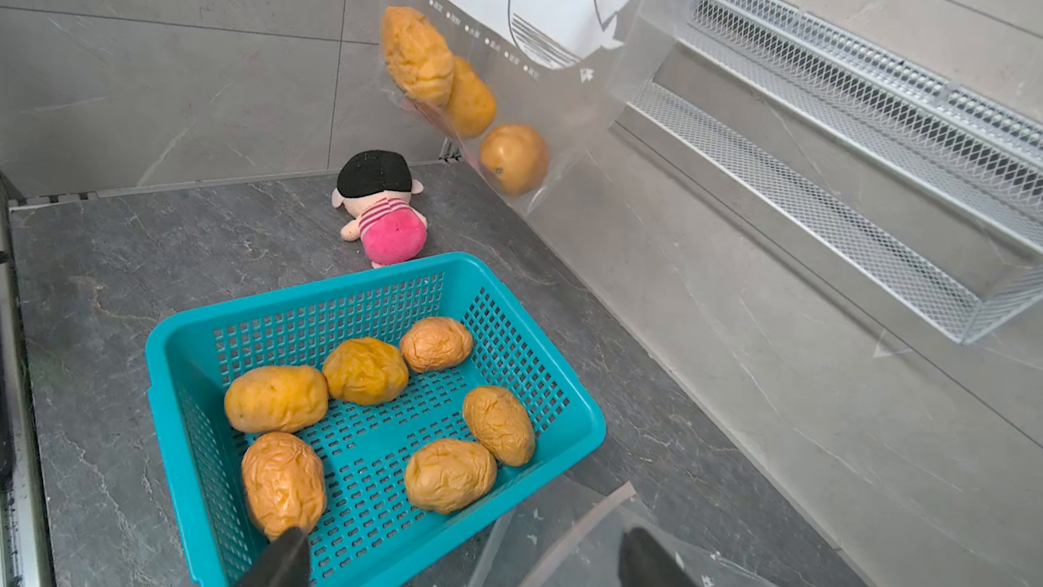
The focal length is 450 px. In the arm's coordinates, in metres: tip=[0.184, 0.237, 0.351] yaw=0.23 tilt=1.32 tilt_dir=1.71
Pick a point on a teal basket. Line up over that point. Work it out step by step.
Teal basket: pixel (378, 541)
Spot straight below the gripper: below the picture
Gap right in the picture ≈ 0.019 m
Gap up in the picture ≈ 0.124 m
Picture right, in the arm's axes = (cos(yaw), sin(yaw)) = (cos(0.23), sin(0.23)) = (0.974, 0.228)
Picture up, in the arm's axes = (-sin(yaw), cos(yaw)) = (-0.228, 0.974)
Move = gap right * picture right + gap up * picture up = 0.019 * (0.974, 0.228) + 0.124 * (-0.228, 0.974) = (-0.010, 0.125) m
New position = tip + move = (0.184, 0.237) + (-0.010, 0.125) = (0.174, 0.362) m
Length of the move = sqrt((-0.010)^2 + 0.125^2) = 0.125 m
Already lined up (within 0.02 m)? 0.125 >= 0.02, so no
